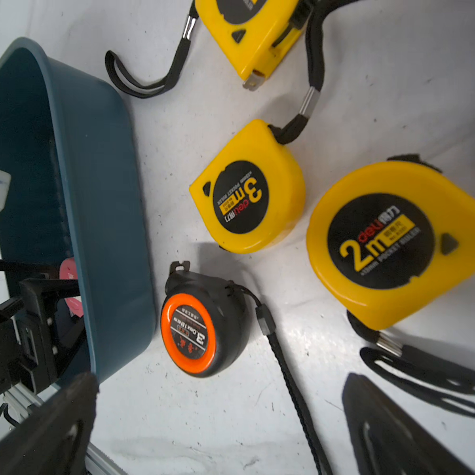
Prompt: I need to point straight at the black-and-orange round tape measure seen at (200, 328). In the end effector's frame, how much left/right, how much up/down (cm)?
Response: left by 1.2, down by 2.4

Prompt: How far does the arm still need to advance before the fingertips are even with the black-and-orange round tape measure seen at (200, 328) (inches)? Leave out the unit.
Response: 2.1

